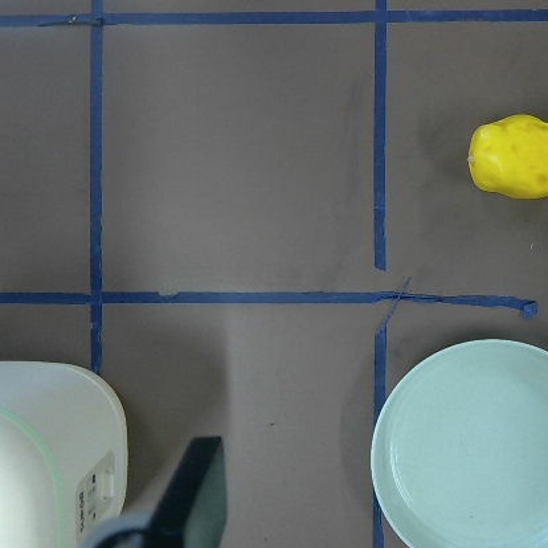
Is the cooker at (9, 459) left or right of the gripper, and by how much?
(a) left by 21.0 centimeters (b) right by 21.0 centimeters

a

How far is the cooker at (9, 459) in front of your fingers, counting only the direction they point?
(a) 3.0 centimeters (b) 19.5 centimeters (c) 10.5 centimeters (d) 5.6 centimeters

b

Report the cooker at (9, 459)'s offset above or below the gripper's aim line in the gripper frame.
(a) down by 9.5 centimeters (b) up by 9.5 centimeters

a

